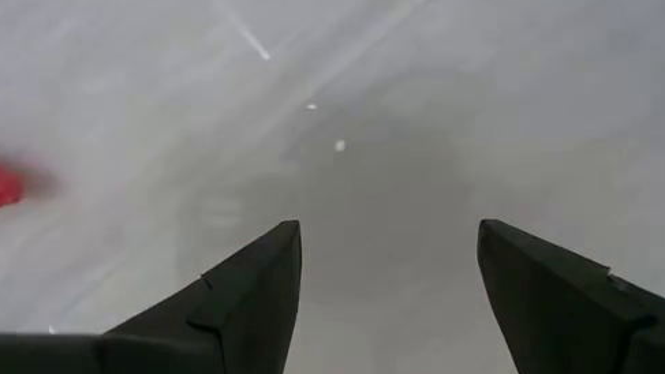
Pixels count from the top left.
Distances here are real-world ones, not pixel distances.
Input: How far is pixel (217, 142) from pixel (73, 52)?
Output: Looks like 4.9 centimetres.
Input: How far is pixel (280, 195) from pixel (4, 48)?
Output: Looks like 9.1 centimetres.
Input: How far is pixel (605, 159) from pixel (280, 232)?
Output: Looks like 10.2 centimetres.
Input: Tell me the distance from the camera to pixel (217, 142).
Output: Around 13.2 centimetres.
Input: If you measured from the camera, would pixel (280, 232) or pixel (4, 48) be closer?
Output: Going with pixel (280, 232).
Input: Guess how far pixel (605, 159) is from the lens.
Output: 13.2 centimetres from the camera.
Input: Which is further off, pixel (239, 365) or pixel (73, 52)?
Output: Pixel (73, 52).
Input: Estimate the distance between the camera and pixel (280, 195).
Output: Approximately 13.3 centimetres.
